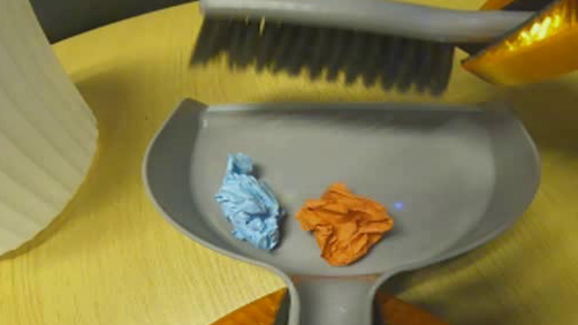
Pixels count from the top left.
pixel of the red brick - no red brick visible
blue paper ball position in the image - (249, 201)
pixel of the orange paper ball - (344, 221)
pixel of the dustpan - (408, 155)
